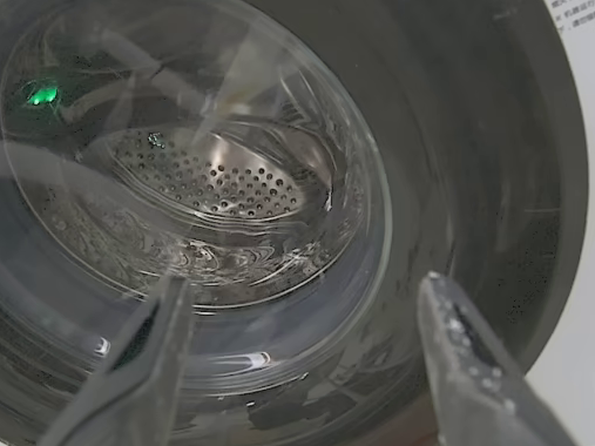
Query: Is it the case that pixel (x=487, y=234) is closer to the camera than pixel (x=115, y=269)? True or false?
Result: true
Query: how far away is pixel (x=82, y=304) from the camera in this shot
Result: I'd say 454 millimeters.
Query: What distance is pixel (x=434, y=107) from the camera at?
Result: Its depth is about 294 millimeters.
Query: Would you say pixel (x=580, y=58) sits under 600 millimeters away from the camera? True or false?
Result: true
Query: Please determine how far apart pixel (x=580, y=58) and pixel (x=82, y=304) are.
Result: Looks like 382 millimeters.
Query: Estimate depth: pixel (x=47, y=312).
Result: About 441 millimeters from the camera.
